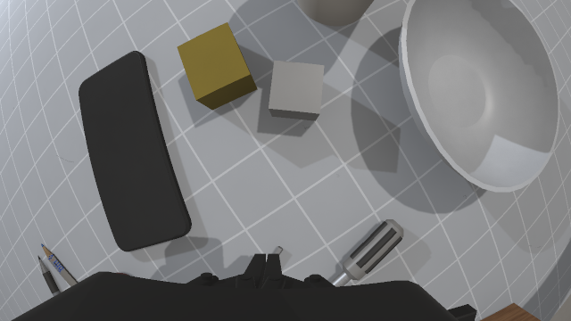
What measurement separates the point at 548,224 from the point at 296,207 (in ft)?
0.881

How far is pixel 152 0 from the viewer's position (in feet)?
0.581

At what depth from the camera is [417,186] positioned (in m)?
0.174

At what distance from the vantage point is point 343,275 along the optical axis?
164 millimetres

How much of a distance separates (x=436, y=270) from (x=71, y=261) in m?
0.326

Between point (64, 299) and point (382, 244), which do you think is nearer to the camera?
point (64, 299)

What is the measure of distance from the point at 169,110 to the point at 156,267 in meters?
0.123

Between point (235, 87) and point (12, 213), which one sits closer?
point (235, 87)

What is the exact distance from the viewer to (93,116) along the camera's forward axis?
0.560 feet

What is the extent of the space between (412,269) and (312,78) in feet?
0.518

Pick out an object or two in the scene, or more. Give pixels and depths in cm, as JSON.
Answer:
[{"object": "phone", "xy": [131, 156], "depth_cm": 17.0}, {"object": "screwdriver", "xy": [370, 252], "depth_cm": 15.8}, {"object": "pencil", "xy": [60, 267], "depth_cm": 17.4}, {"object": "block", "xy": [296, 90], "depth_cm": 14.6}, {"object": "bowl", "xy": [480, 89], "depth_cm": 16.8}]

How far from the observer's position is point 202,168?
0.582ft

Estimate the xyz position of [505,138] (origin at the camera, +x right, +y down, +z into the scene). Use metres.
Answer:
(0.171, -0.017, 0.155)

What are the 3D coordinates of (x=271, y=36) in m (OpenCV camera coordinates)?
(-0.010, -0.090, 0.175)

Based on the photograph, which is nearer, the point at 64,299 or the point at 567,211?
the point at 64,299

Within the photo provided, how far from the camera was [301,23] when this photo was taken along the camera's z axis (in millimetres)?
175

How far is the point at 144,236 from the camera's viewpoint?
0.559 ft

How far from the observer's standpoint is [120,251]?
18.0 cm
